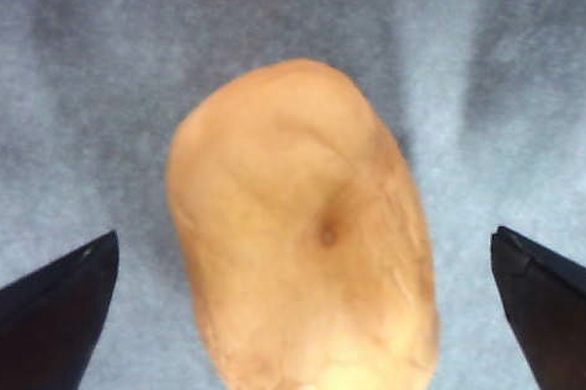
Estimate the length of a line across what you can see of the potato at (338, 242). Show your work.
Physical size: about 5.5 cm
Opposite edges: (188, 278), (425, 222)
Apparent size = sqrt((425 - 188)^2 + (278 - 222)^2) = 244 px
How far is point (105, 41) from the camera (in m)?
0.152
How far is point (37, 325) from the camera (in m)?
0.097
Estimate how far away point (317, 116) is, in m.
0.113
